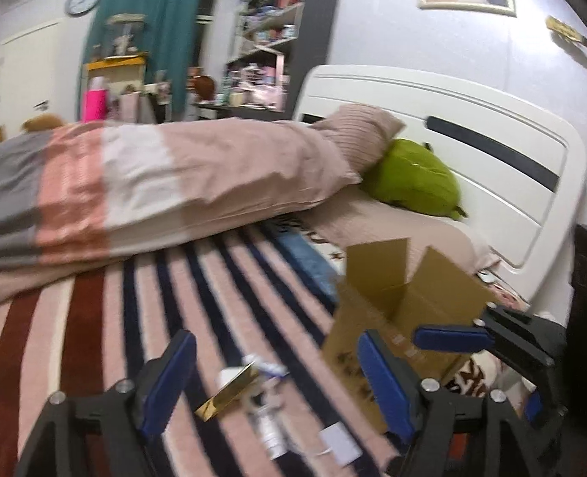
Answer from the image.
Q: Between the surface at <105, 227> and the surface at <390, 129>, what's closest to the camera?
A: The surface at <105, 227> is nearer the lens.
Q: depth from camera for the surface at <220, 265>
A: I'd say 0.509 meters.
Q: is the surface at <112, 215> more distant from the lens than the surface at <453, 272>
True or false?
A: true
